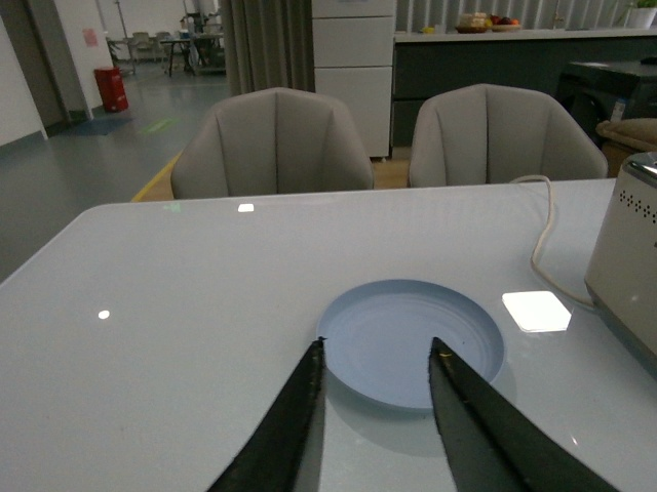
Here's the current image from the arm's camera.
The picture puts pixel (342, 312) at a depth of 51 cm.
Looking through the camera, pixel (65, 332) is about 51 cm away.
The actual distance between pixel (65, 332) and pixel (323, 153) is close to 69 cm.
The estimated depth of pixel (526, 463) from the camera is 6 cm.
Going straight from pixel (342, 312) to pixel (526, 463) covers 45 cm.
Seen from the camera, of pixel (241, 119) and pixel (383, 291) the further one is pixel (241, 119).
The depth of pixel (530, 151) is 101 cm.
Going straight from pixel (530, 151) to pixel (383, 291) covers 71 cm.
